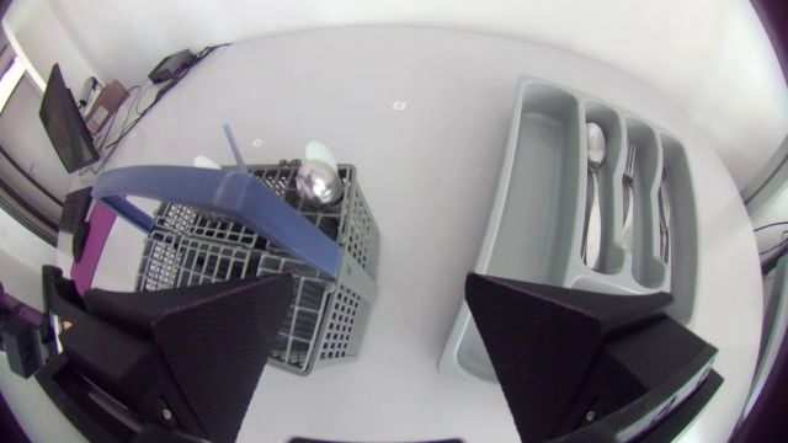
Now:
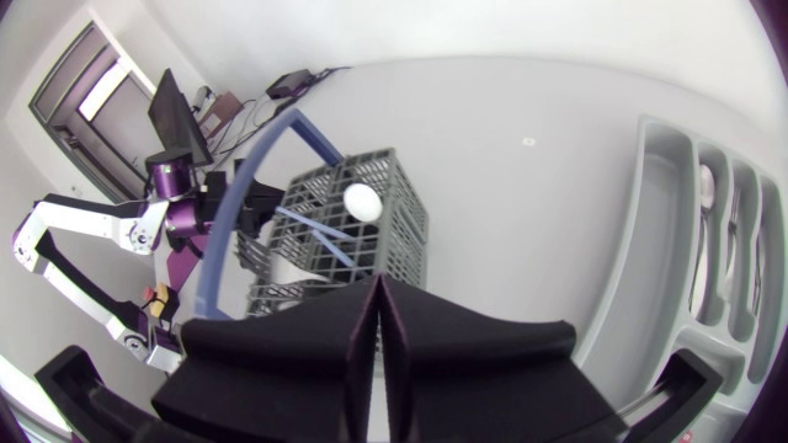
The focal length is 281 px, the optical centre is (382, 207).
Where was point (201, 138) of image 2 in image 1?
[87, 135]
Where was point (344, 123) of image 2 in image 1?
[219, 102]
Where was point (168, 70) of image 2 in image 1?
[56, 66]
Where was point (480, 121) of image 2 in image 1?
[351, 89]
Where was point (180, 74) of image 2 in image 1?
[69, 66]
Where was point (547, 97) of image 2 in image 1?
[422, 63]
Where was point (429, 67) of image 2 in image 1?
[306, 38]
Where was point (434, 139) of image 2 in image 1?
[304, 110]
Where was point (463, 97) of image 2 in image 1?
[336, 67]
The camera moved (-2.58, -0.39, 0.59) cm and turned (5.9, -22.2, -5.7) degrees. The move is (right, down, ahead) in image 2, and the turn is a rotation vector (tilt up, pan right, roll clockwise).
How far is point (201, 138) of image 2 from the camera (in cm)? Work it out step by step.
In image 1: (87, 135)
Lens distortion: too large to triangulate
Depth ≈ 79.4 cm
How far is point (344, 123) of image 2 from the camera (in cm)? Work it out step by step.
In image 1: (219, 102)
Lens distortion: too large to triangulate
Depth ≈ 64.3 cm
